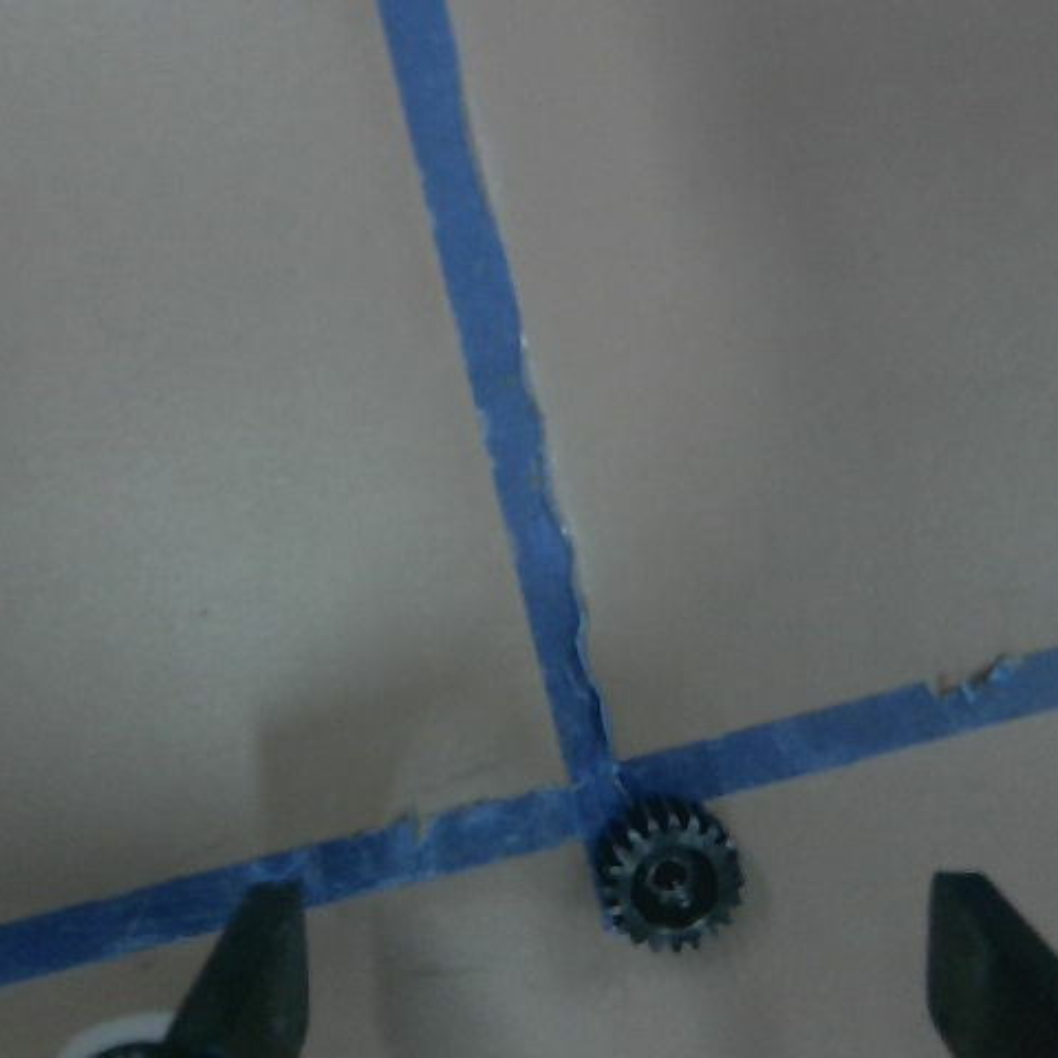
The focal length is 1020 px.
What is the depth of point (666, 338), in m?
0.157
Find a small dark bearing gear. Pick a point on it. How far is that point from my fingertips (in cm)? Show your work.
Where the fingertips would meet: pixel (609, 899), depth ≈ 16.0 cm
Small dark bearing gear: pixel (668, 865), depth ≈ 16.0 cm
Forward = object depth − fingertip depth = 16.0 − 16.0 = 0.0 cm
Right of the fingertips ≈ 0.9 cm
Down from the fingertips ≈ -0.5 cm
Total distance = √(forward² + right² + down²) = √(0.0² + 0.9² + (-0.5)²) = 1.0 cm
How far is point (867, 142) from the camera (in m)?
0.156
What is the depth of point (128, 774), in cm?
16.0
